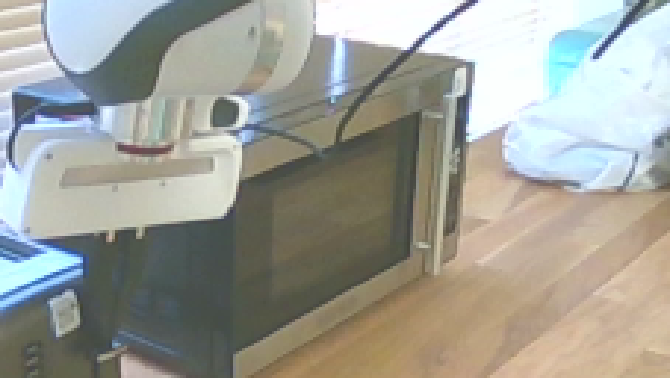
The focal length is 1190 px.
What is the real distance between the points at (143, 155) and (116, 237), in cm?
7.5
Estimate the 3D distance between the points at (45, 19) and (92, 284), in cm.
25.8
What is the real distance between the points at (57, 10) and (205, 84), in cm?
10.0
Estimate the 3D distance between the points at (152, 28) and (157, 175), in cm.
23.6
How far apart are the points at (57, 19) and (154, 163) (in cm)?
20.2
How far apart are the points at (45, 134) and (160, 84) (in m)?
0.139
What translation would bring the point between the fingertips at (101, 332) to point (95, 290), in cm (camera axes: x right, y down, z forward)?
-0.2, -3.1, -3.1
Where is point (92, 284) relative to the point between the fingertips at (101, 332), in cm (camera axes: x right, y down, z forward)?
-0.4, -3.6, -3.0
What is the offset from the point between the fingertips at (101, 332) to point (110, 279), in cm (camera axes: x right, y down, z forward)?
1.0, -4.0, -3.6
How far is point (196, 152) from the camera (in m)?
0.907
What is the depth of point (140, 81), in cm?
70.2
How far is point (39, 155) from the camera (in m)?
0.822
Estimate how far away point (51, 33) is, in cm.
71.1
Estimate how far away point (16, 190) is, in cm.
83.5
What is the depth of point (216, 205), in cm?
94.8
